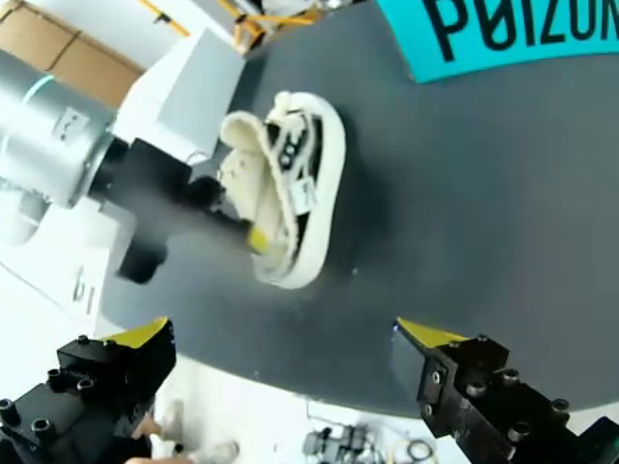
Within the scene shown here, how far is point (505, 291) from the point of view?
21.8cm

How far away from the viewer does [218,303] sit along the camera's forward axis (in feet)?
1.316

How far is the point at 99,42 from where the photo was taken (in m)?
1.136

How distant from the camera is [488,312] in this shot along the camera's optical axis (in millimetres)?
222

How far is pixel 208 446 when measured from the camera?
114.9 centimetres

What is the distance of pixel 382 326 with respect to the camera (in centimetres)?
27.2

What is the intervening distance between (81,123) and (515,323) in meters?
0.385

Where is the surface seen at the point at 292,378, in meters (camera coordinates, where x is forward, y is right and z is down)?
(0.302, -0.017, 0.164)

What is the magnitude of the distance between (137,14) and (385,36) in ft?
6.596

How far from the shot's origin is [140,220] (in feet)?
0.667

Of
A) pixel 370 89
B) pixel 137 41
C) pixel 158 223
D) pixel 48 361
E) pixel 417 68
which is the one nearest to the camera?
pixel 158 223

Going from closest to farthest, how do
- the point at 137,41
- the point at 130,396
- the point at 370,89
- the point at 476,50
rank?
the point at 130,396
the point at 476,50
the point at 370,89
the point at 137,41

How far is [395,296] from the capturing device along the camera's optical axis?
27.5cm

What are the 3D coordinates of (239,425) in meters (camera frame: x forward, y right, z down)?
(1.109, -0.299, 0.887)

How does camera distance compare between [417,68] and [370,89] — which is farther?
[370,89]

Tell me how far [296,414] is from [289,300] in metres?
0.832

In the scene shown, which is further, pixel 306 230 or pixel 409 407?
pixel 306 230

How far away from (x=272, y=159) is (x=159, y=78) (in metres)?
0.655

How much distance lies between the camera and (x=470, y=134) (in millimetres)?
280

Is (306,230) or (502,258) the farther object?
(306,230)

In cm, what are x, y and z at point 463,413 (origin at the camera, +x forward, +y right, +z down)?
(5.8, 4.0, 4.6)

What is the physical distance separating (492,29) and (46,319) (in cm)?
182.8

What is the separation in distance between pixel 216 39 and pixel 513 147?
61.7 centimetres
